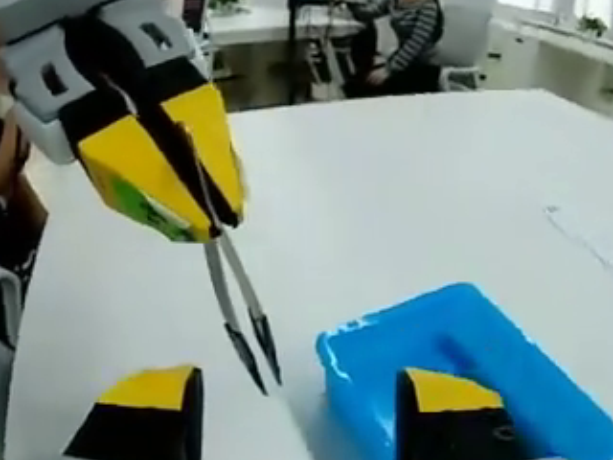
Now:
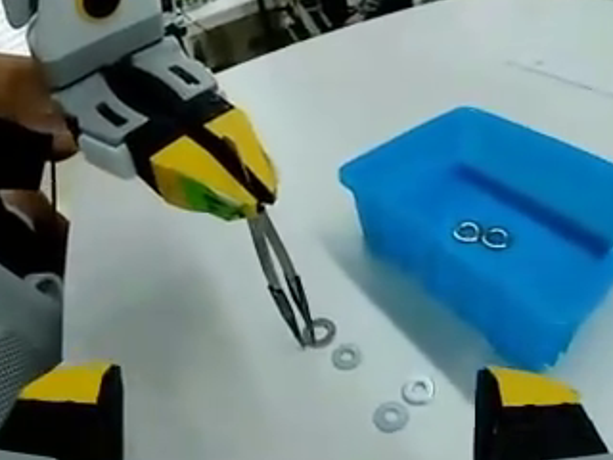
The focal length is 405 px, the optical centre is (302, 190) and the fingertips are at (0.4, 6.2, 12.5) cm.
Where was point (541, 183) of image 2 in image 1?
[515, 387]
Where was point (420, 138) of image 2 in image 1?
[410, 314]
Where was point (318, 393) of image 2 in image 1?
out of view
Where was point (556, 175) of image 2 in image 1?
[532, 389]
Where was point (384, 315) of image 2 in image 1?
out of view
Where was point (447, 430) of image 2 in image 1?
out of view
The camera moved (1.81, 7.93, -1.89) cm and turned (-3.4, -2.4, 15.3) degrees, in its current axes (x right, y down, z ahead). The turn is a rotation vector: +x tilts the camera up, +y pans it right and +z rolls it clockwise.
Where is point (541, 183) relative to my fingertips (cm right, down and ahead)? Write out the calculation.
In image 1: (515, 387)
Lens distortion: too large to triangulate
Depth ~ 24.0 cm
Right of the camera ~ 16.1 cm
Down from the camera ~ -0.5 cm
From the fingertips = (right, down, depth) - fingertips = (16.1, -0.5, 24.0) - (0.4, 6.2, 12.5) = (15.7, -6.7, 11.5) cm
Would the fingertips close on that exact spot? no
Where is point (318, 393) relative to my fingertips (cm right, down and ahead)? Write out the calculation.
In image 1: out of view, so can't triangulate
Depth ~ 18.4 cm
Right of the camera ~ 0.8 cm
Down from the camera ~ 10.1 cm
From the fingertips = (right, down, depth) - fingertips = (0.8, 10.1, 18.4) - (0.4, 6.2, 12.5) = (0.4, 3.9, 5.9) cm
Would the fingertips close on that exact spot? no
